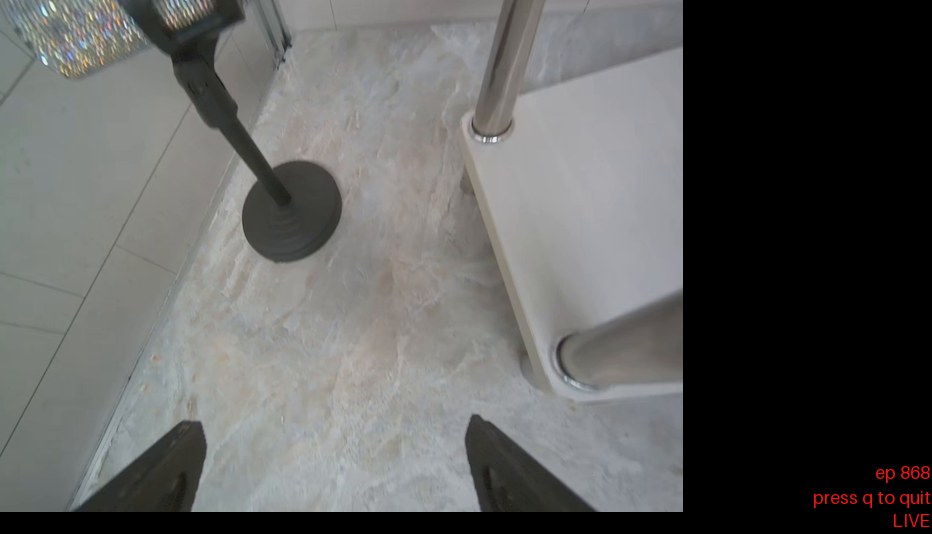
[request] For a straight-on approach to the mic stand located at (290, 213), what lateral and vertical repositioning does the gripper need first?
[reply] Left by 1.9 in, then up by 0.1 in
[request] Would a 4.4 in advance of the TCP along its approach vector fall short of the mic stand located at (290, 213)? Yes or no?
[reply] Yes
